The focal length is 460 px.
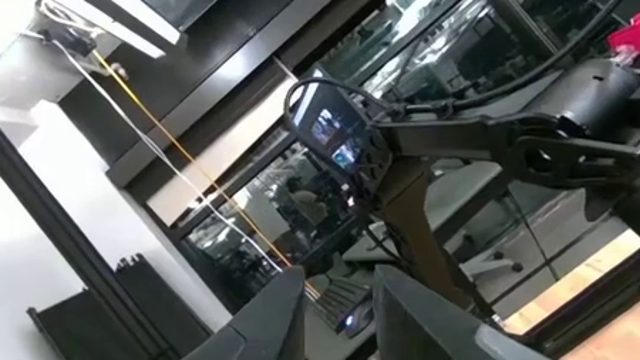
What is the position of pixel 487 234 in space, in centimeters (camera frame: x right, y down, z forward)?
(129.0, 42.2, 361.3)

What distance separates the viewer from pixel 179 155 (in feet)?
11.78

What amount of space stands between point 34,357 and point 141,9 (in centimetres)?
229.1

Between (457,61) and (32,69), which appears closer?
(32,69)

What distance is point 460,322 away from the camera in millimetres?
75

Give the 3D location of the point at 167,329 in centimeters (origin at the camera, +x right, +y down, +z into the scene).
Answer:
(-108.8, 106.2, 319.1)

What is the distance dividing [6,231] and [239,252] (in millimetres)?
1724

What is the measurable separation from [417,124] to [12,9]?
3.05 m

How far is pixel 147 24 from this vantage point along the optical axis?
7.017ft

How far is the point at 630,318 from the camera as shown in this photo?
23.43 inches

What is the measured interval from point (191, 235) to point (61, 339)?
1.16m

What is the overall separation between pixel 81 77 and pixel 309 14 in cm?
185.5

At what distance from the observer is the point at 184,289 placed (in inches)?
135.87

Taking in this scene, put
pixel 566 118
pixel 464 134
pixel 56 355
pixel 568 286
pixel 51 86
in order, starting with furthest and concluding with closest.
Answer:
pixel 51 86 > pixel 56 355 > pixel 568 286 > pixel 464 134 > pixel 566 118

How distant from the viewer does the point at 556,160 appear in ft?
1.00

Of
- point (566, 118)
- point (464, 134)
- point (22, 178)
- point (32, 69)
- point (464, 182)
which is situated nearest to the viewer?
point (566, 118)

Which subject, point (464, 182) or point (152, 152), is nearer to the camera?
point (464, 182)

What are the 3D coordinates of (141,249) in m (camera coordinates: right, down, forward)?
(-1.363, 0.532, 3.449)

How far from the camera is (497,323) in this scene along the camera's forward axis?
802mm

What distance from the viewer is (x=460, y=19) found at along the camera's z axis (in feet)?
12.01

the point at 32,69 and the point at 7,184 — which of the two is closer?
the point at 7,184

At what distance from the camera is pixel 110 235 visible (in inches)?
135.11

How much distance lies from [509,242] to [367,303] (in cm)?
263.1
